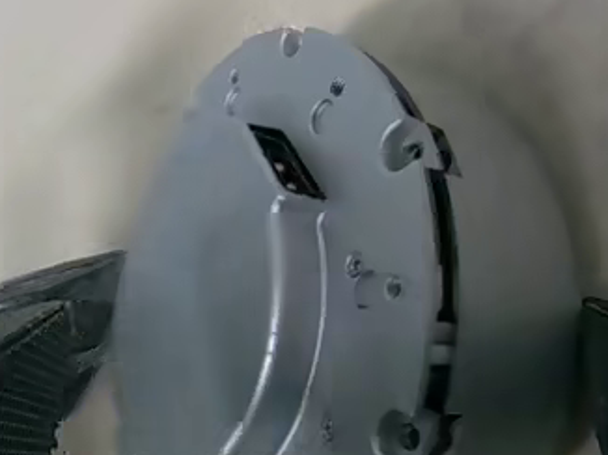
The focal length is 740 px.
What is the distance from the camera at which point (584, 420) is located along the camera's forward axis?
10.5 centimetres

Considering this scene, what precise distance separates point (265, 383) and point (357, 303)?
0.016 metres

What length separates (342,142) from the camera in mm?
98

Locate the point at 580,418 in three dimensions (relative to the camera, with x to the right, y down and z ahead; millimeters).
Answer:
(38, 26, 104)

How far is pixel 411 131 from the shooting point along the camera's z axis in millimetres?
90

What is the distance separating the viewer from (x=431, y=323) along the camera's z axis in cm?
8.2

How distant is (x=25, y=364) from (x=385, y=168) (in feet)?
0.158

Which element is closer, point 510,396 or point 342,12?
point 510,396

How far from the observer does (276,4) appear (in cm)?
18.3

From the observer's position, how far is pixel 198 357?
0.112m

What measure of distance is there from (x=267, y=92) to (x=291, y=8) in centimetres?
7.2

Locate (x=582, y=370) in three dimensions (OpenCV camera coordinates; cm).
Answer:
(3.5, 1.8, 9.7)

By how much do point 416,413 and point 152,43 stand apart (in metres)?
0.178

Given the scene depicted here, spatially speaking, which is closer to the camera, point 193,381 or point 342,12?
point 193,381

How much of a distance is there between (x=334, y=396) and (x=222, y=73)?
0.198ft

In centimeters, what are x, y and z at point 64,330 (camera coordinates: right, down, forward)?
(-3.2, 1.4, 9.4)

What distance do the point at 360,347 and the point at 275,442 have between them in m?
0.021

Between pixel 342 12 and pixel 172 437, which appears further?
pixel 342 12

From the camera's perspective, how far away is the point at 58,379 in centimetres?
9.1

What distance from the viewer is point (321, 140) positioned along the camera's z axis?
101 mm

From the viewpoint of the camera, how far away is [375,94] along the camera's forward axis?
94 millimetres
